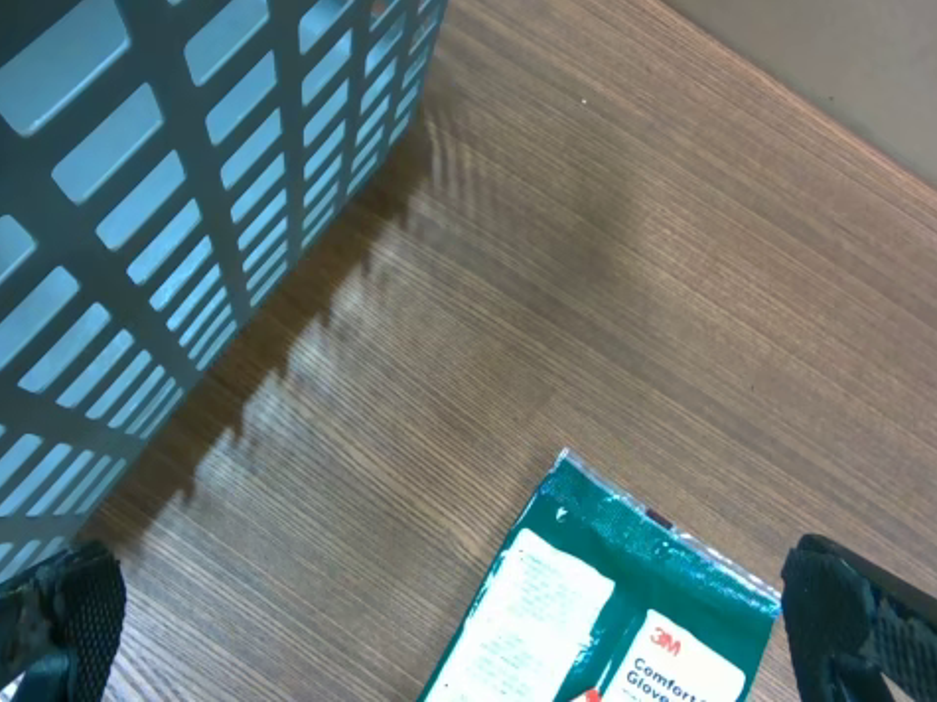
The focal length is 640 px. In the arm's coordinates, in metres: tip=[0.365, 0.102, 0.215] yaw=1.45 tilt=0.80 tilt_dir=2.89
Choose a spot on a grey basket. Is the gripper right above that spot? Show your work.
Grey basket: pixel (107, 148)
Where the gripper would land: (391, 571)
Offset right in the image ≈ -0.069 m
Offset up in the image ≈ 0.081 m
Image right, in the arm's axes = (cos(yaw), sin(yaw)) = (cos(1.45), sin(1.45)) = (0.121, 0.993)
Image up, in the arm's axes = (-sin(yaw), cos(yaw)) = (-0.993, 0.121)
Move = offset right * image right + offset up * image up = -0.069 * (0.121, 0.993) + 0.081 * (-0.993, 0.121) = (-0.089, -0.059) m
New position = tip + move = (0.365, 0.102) + (-0.089, -0.059) = (0.276, 0.043) m
Distance to move = sqrt((-0.089)^2 + (-0.059)^2) = 0.107 m
Lined up (within 0.02 m)? 0.107 >= 0.02, so no
